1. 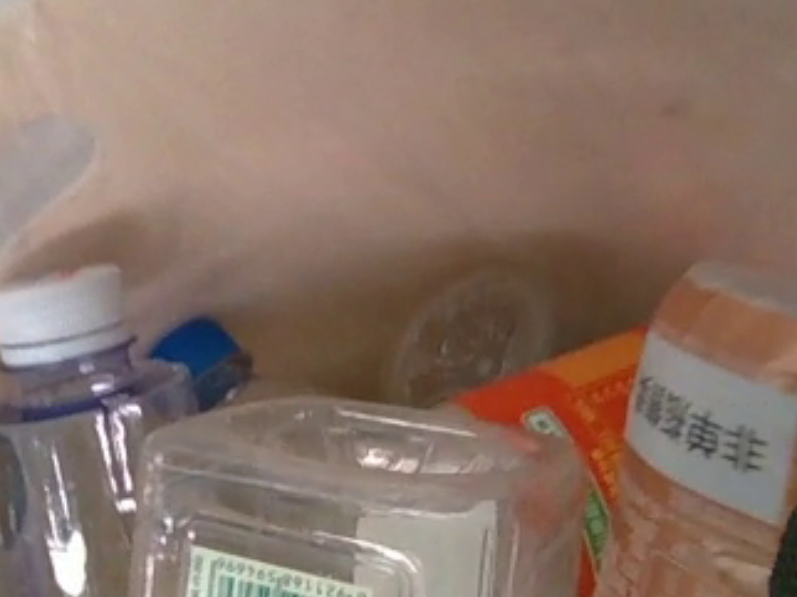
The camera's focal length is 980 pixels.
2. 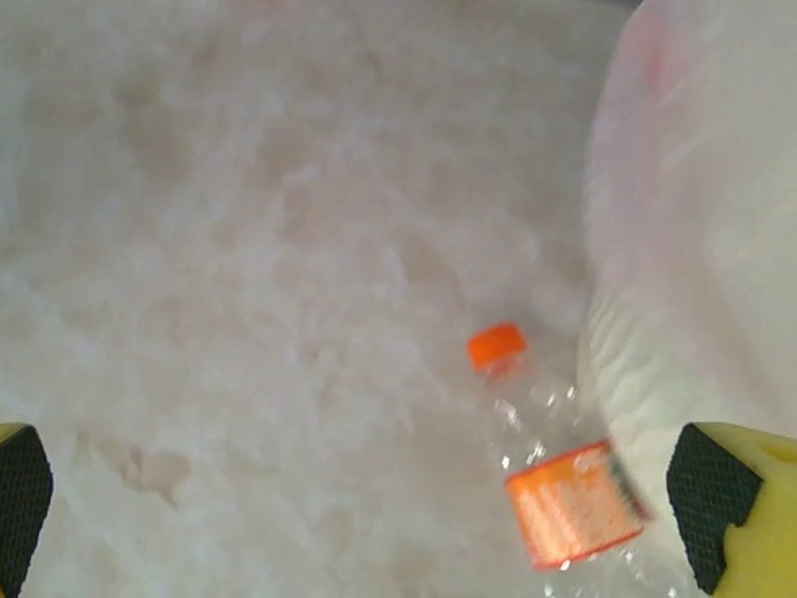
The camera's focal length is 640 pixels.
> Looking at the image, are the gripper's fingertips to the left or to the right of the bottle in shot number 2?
left
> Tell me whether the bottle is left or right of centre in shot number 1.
left
